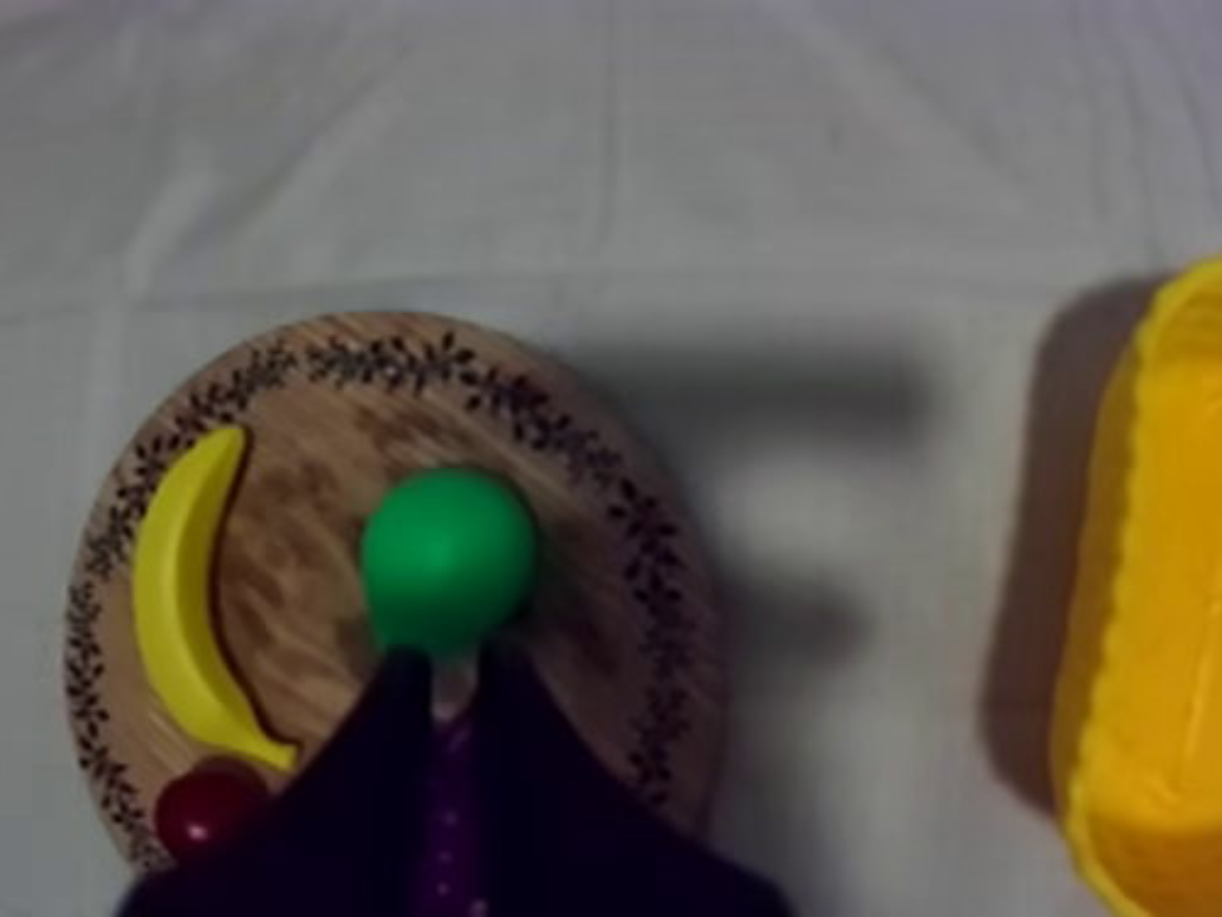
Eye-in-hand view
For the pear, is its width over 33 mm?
Yes
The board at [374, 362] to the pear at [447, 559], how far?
108 mm
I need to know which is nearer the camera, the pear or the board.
The pear
